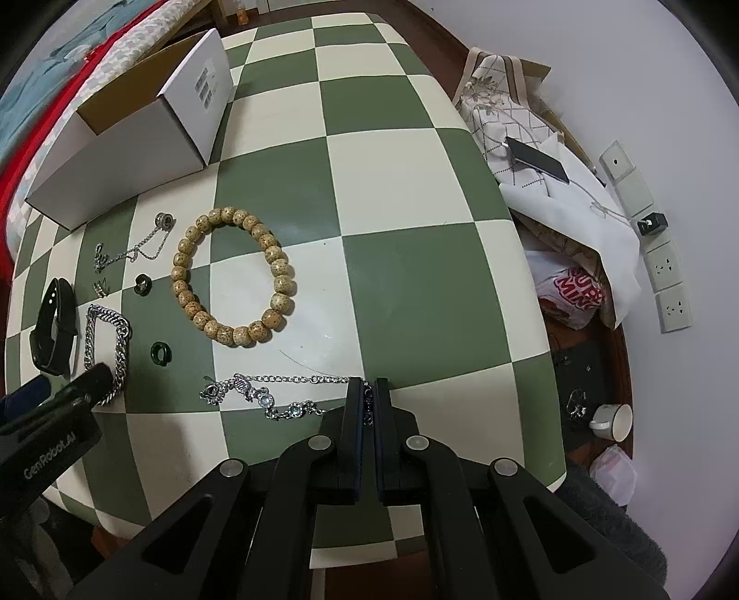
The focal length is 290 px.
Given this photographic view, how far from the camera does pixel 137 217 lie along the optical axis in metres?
0.144

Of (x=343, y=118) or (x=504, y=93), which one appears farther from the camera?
(x=504, y=93)

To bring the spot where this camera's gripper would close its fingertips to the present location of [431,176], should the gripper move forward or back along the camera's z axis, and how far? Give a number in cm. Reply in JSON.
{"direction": "forward", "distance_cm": 2.2}

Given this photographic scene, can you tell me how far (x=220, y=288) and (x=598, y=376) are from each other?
0.773m

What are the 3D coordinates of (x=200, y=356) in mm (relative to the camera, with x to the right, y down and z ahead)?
(-86, 22, 127)

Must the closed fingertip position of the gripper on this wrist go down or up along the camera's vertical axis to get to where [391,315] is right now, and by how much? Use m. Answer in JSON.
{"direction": "up", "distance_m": 0.035}

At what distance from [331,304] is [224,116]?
182 millimetres

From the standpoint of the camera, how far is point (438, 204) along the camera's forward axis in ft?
0.481

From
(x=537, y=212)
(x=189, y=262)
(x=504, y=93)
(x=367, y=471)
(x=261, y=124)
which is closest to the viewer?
(x=367, y=471)

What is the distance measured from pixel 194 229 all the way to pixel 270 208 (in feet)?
0.152

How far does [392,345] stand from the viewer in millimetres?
130

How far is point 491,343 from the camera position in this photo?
131 mm

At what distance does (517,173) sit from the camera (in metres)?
0.453

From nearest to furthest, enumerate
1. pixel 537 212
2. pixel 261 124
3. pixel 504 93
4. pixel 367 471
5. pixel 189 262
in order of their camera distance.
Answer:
1. pixel 367 471
2. pixel 189 262
3. pixel 261 124
4. pixel 537 212
5. pixel 504 93

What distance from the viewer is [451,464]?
0.061m

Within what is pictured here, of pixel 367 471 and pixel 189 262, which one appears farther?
pixel 189 262

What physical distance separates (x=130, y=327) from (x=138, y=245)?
0.181 feet

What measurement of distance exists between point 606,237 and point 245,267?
1.700 feet

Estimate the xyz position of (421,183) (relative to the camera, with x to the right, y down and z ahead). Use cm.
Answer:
(3.1, -7.4, 14.9)

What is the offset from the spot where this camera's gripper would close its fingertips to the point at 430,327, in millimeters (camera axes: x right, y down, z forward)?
(28, -30, 3)

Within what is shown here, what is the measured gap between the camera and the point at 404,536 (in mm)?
109

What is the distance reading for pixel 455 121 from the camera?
16.3cm

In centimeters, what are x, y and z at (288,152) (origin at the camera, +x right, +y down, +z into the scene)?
(-5.0, -10.1, 15.3)

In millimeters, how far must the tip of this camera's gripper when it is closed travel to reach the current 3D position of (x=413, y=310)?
43

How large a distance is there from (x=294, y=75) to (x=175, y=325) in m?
0.220

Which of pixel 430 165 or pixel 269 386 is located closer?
pixel 269 386

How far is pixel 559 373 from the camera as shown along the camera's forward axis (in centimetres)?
52.1
